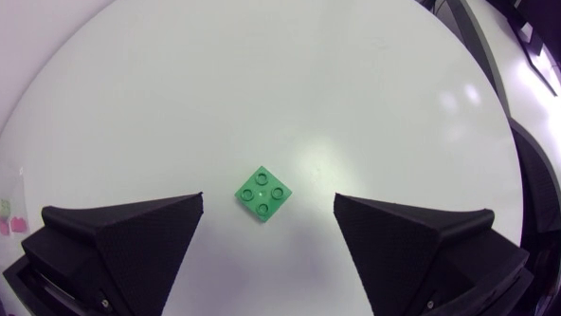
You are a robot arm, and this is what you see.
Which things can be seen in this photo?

A toy brick, a white tabletop and two black gripper fingers are in view.

Can you see whether the spot near (x=263, y=193) or the surface at (x=129, y=158) is farther from the camera?

The surface at (x=129, y=158)

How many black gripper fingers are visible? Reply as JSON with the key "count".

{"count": 2}

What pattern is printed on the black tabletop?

The tabletop is white and plain.

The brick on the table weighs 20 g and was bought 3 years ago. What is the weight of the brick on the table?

The brick on the table weighs 20 g.

